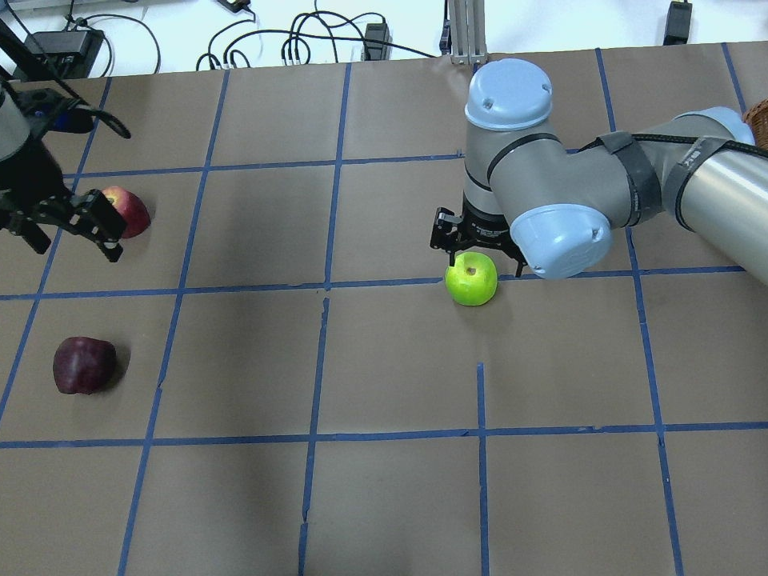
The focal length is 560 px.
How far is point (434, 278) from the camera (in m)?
0.886
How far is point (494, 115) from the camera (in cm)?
48.3
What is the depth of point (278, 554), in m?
0.737
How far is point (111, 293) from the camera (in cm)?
91.0
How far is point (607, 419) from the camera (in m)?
0.785
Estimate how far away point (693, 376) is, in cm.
80.1
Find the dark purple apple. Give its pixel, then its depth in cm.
(82, 364), 79.0 cm
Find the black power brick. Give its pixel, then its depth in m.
(374, 51), 1.168 m
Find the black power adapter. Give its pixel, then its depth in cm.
(678, 24), 115.7 cm
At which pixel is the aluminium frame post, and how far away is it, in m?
(468, 43), 1.026 m
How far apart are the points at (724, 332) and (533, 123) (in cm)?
51.3
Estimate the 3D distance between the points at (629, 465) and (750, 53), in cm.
79.6
